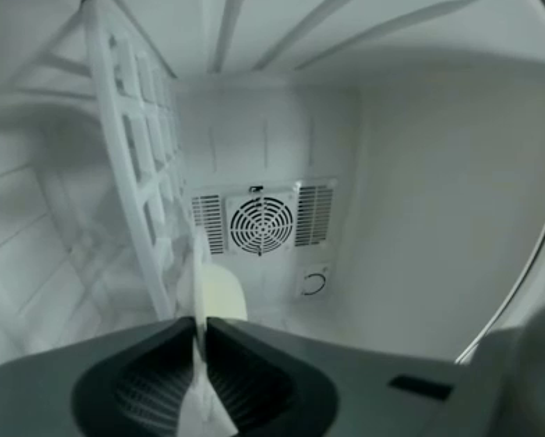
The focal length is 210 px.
(1) Please tell me the depth of the point at <134, 288> as seen from the camera. (in meters) Round it.
Solution: About 0.27 metres
(2) Find the depth of the point at <36, 112>. (in meters) Round it.
Solution: About 0.11 metres
(3) What's the depth of the point at <391, 151> in this frame (meters)? Round it.
Solution: About 0.22 metres
(4) I'd like the distance from the camera to the point at <81, 285>. (in meters) Round it.
Solution: About 0.19 metres
(5) Find the distance between the point at <298, 107> and the camera. (in meters) Round it.
Solution: About 0.22 metres
(6) What's the camera depth reading for the point at <346, 247> (meters)? Round it.
Solution: About 0.32 metres
(7) If I'm looking through this camera, how far away is the point at <269, 291> (meters)? Round it.
Solution: About 0.34 metres
(8) Could you work out the distance between the point at <134, 288> and the point at <298, 107> (meters)? Round it.
Solution: About 0.34 metres
